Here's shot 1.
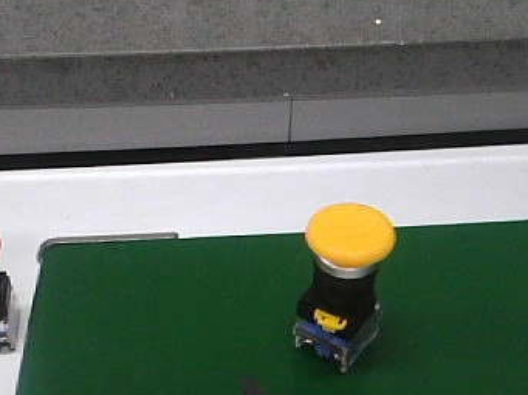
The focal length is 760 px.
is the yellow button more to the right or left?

Right

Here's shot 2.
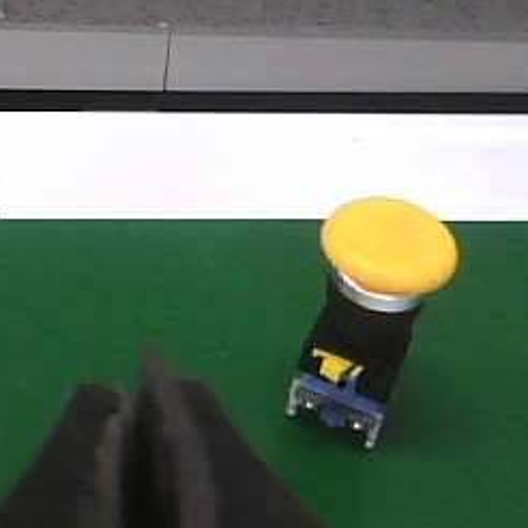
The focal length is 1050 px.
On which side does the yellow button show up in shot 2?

Right

